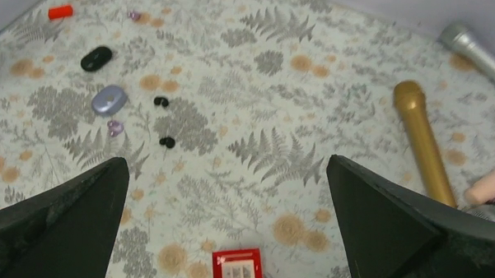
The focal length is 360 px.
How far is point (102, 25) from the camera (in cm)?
77.2
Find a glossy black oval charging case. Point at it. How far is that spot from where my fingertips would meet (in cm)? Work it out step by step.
Where the fingertips would meet: at (227, 163), depth ≈ 14.9 cm
Glossy black oval charging case: at (99, 57), depth ≈ 69.3 cm
Ahead = object depth − fingertip depth = 69.3 − 14.9 = 54.4 cm
Right of the fingertips ≈ -25.4 cm
Down from the fingertips ≈ -13.9 cm
Total distance = √(ahead² + right² + down²) = √(54.4² + (-25.4)² + (-13.9)²) = 61.6 cm
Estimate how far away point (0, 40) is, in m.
0.77
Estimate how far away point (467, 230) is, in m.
0.07
